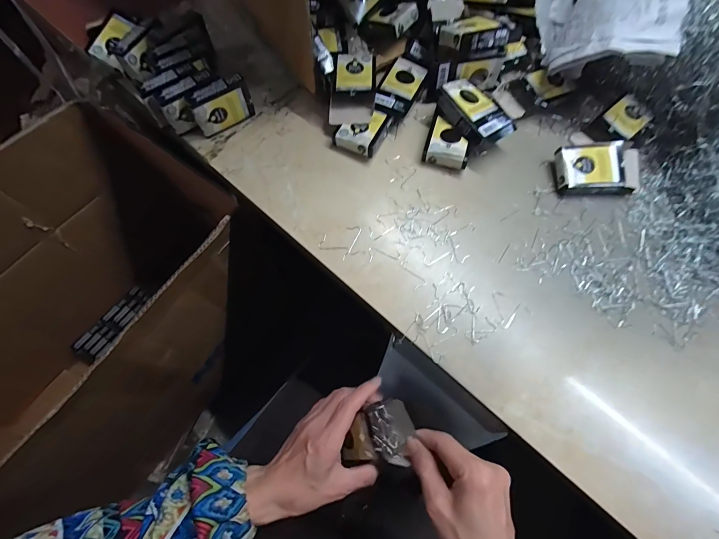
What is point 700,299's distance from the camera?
0.388 meters

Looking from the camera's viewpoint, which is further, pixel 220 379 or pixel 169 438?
pixel 220 379

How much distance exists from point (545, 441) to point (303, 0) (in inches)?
19.35

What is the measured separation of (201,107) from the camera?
40.9 centimetres

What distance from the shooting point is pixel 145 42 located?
1.414 ft

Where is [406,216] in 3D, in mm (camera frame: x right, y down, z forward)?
(56, -64, 417)

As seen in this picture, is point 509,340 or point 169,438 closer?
point 509,340

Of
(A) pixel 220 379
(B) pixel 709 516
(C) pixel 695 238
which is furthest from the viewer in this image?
(A) pixel 220 379

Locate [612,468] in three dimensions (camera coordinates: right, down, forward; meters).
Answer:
(0.240, 0.189, 0.330)

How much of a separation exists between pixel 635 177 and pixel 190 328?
2.063 feet

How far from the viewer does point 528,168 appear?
17.52 inches

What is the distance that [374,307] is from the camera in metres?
0.375

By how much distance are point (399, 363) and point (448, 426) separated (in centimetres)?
8.9

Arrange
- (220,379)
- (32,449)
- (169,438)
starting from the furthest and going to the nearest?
(220,379)
(169,438)
(32,449)

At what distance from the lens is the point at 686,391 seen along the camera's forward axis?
0.355m

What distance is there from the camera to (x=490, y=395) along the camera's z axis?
0.352 m

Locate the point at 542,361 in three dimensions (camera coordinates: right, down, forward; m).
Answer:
(0.191, 0.096, 0.363)

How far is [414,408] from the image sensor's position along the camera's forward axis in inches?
16.16

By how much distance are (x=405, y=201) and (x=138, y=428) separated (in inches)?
20.56

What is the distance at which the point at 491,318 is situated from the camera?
1.231 ft

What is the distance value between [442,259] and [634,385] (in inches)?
9.12

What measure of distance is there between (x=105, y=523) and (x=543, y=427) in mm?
400

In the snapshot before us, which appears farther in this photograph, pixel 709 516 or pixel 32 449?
pixel 32 449
